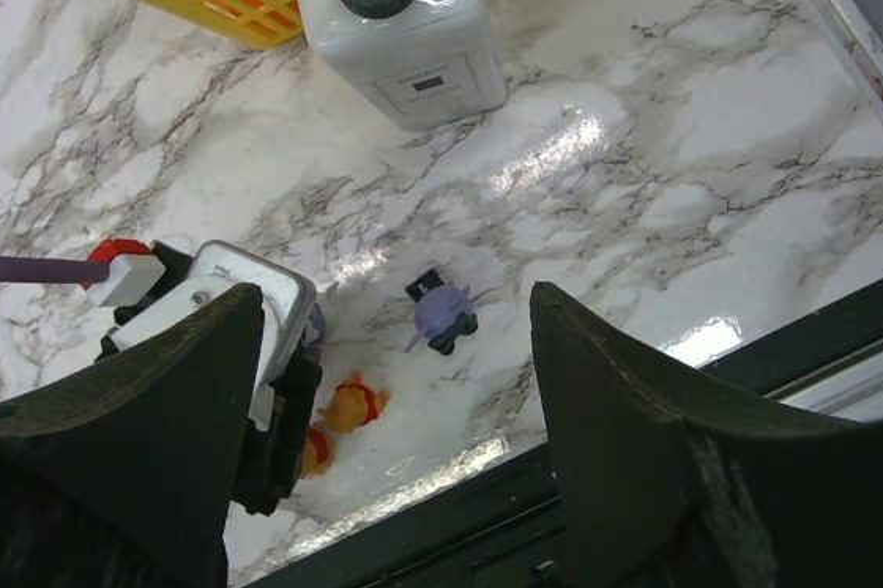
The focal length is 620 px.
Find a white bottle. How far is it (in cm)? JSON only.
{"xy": [391, 5], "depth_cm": 23.7}
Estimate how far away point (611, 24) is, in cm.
39.0
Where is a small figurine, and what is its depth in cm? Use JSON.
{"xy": [443, 309], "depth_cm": 36.3}
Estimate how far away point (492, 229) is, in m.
0.396
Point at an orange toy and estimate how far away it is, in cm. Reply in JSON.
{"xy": [317, 451], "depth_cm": 38.2}
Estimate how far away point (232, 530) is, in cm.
41.8
